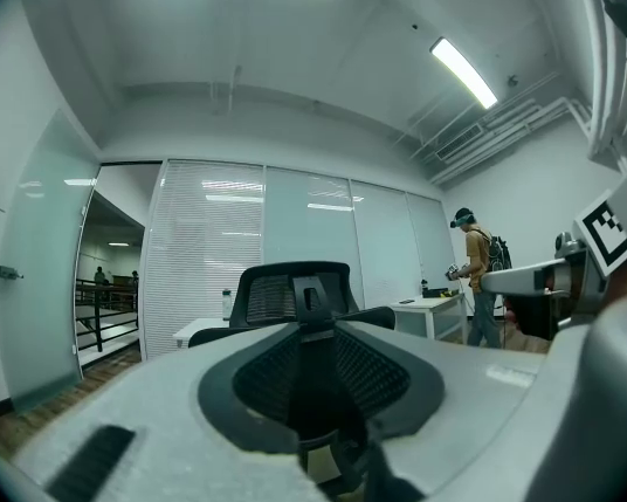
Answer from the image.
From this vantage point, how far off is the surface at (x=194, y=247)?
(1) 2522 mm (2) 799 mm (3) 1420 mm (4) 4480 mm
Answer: (3)
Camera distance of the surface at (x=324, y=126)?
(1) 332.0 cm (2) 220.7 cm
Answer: (2)
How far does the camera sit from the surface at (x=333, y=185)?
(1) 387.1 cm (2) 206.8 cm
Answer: (2)
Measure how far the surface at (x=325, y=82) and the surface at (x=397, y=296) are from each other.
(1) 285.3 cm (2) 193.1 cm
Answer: (1)
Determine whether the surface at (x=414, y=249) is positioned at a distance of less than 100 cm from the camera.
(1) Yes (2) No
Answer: (2)
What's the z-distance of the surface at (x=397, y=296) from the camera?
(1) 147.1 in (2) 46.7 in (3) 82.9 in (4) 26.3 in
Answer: (3)
